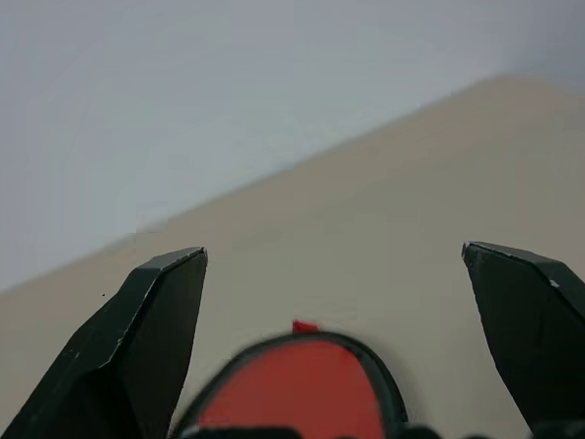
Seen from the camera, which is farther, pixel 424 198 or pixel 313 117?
pixel 313 117

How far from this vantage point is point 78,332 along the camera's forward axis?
0.204 feet

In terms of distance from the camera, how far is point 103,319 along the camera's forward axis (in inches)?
2.53

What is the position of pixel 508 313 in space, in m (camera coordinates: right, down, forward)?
(0.046, 0.020, 0.082)

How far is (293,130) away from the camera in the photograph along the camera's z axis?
58.8 cm

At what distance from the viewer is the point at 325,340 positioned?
10.39 inches

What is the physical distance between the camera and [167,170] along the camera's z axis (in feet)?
1.974

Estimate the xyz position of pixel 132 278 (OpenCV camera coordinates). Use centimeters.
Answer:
(-3.1, 1.1, 7.4)

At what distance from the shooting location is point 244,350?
0.970 ft

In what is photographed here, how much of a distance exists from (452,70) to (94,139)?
1.750ft

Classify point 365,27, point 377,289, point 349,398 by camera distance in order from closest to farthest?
point 349,398
point 377,289
point 365,27

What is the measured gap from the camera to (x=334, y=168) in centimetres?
54.2

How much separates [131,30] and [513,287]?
1.803 ft

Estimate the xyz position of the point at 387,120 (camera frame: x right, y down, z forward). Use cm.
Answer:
(14.4, -15.0, 59.0)

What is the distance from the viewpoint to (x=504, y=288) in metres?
0.084

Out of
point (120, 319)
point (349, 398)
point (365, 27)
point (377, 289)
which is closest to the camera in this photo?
point (120, 319)

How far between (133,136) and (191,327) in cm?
54.2

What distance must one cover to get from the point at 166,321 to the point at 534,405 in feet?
0.235

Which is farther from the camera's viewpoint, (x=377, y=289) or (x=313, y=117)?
(x=313, y=117)

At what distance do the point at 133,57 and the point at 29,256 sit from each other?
1.302ft

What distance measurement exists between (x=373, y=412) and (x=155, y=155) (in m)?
0.502

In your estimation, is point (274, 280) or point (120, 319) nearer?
point (120, 319)

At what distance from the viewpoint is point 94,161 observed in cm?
58.1
